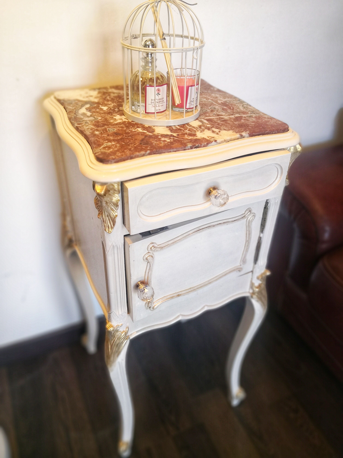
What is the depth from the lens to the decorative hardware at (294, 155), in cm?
64.6
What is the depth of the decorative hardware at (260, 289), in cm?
82.8
